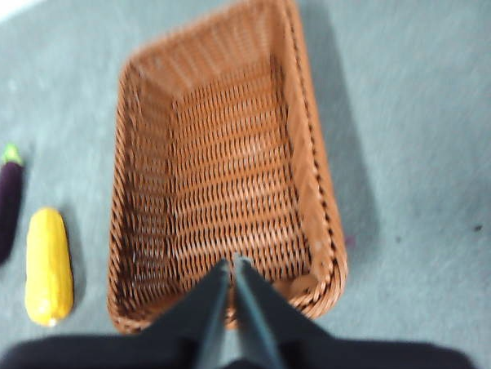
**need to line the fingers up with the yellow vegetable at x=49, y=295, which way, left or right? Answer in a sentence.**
To bring the tool in line with the yellow vegetable at x=49, y=295, nudge it left.

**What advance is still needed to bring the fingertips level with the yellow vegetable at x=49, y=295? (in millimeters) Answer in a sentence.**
The axial distance from the jaws to the yellow vegetable at x=49, y=295 is 195 mm.

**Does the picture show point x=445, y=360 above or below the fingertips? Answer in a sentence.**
Point x=445, y=360 appears below the fingertips in the picture.

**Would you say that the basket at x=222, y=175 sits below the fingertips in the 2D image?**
No.

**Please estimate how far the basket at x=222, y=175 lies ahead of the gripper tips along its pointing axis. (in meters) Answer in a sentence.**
Only counting the approach direction, the basket at x=222, y=175 is forward of the fingertip plane by 0.226 m.

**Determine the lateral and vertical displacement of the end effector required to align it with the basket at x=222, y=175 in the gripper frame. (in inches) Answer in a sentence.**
To center the basket at x=222, y=175 on the tool axis, the gripper moves 0.5 in to the left and 1.5 in down.

